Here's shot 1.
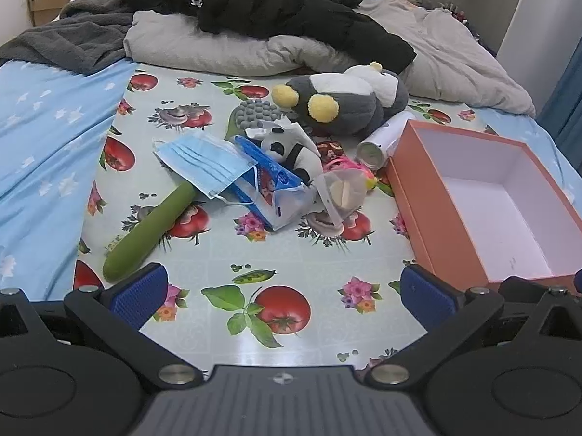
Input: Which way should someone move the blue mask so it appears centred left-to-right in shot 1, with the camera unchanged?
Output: right
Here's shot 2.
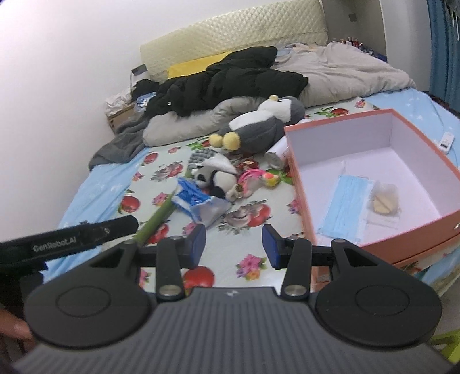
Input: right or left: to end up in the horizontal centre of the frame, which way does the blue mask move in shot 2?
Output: left
